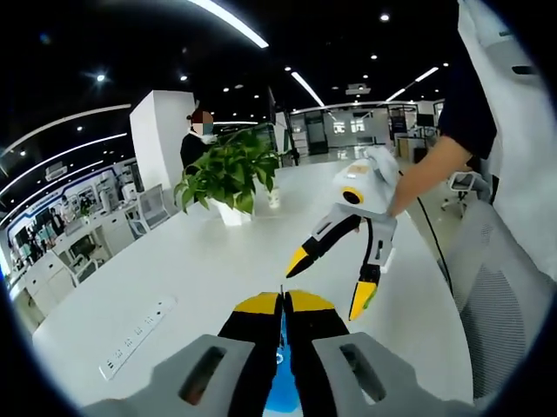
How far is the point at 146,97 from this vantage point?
213.9 cm

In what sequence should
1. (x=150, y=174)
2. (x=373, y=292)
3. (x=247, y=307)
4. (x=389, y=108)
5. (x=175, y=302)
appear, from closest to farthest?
1. (x=247, y=307)
2. (x=373, y=292)
3. (x=175, y=302)
4. (x=150, y=174)
5. (x=389, y=108)

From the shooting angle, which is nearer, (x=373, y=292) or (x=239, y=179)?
(x=373, y=292)

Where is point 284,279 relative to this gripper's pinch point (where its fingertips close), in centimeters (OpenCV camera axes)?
(0.2, 9.2, 26.2)

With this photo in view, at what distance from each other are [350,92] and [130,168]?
710.0 centimetres

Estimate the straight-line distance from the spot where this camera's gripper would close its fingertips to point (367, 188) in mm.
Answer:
142

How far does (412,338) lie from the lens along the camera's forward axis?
0.555ft

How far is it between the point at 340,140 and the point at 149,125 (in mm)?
5066

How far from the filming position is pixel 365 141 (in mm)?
4998

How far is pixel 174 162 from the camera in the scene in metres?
2.702

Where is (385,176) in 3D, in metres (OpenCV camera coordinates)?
(0.118, -0.038, 0.185)

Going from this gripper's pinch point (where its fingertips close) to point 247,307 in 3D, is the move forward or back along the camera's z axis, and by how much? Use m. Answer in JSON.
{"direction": "back", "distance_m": 0.028}

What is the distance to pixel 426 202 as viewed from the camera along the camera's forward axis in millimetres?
2086

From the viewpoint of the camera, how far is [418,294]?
0.779 feet

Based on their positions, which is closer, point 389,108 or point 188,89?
point 188,89

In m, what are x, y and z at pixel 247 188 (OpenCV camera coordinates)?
(-0.113, -0.071, 0.597)

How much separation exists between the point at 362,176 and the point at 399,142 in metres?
5.711

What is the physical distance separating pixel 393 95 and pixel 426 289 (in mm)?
6229

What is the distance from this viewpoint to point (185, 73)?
2249mm

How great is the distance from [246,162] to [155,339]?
0.562m

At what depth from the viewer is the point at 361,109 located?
4658 mm

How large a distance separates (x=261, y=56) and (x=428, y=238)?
12.202ft

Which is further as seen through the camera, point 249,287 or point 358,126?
point 358,126

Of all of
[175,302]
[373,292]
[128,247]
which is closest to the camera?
[373,292]

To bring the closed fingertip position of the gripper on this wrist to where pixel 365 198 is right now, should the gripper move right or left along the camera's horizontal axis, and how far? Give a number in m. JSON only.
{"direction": "right", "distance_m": 0.092}

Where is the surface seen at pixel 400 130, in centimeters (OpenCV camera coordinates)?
(377.3, -250.7, 454.6)

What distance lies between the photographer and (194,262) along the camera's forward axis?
49.1cm
